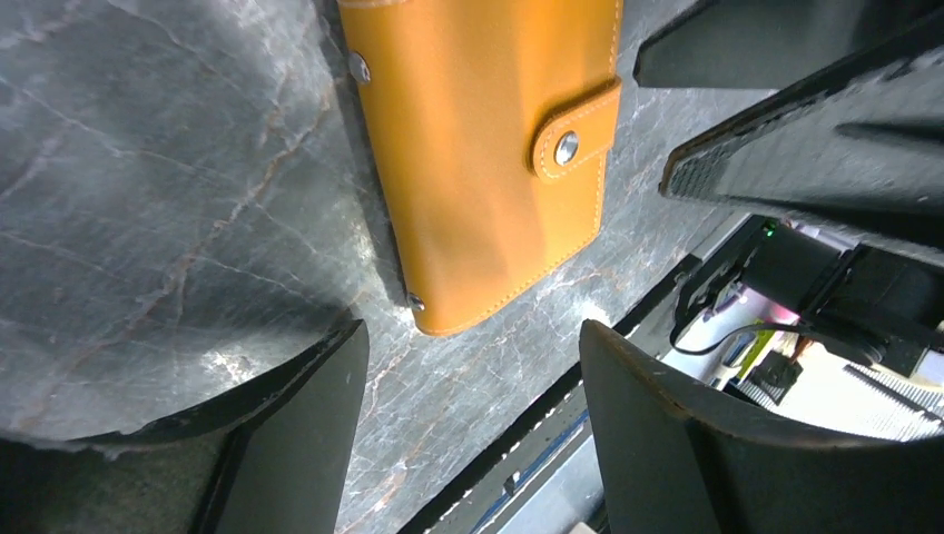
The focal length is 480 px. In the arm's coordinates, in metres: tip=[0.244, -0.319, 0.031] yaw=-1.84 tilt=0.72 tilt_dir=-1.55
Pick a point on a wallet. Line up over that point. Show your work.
Wallet: at (487, 78)
Going straight down, the gripper lands at: (457, 314)
Gap right in the image ≈ 0.009 m
Gap up in the image ≈ 0.072 m
Image right, in the arm's axes = (cos(yaw), sin(yaw)) = (cos(-1.84), sin(-1.84)) = (-0.266, -0.964)
Image up, in the arm's axes = (-sin(yaw), cos(yaw)) = (0.964, -0.266)
Move = gap right × image right + gap up × image up = 0.009 × (-0.266, -0.964) + 0.072 × (0.964, -0.266) = (0.067, -0.028) m
New position = tip + move = (0.244, -0.319) + (0.067, -0.028) = (0.311, -0.347) m
Distance to move = √(0.067² + (-0.028)²) = 0.073 m
Lined up already (within 0.02 m)? 0.073 ≥ 0.02, so no
